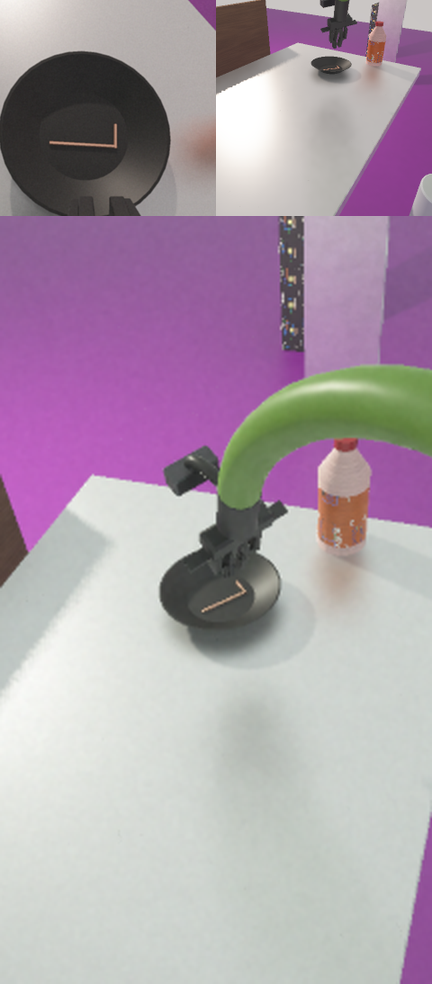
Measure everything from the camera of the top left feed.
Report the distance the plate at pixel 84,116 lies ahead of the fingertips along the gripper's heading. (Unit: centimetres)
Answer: Around 14 centimetres
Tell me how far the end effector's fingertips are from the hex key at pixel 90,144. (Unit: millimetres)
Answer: Around 122 millimetres
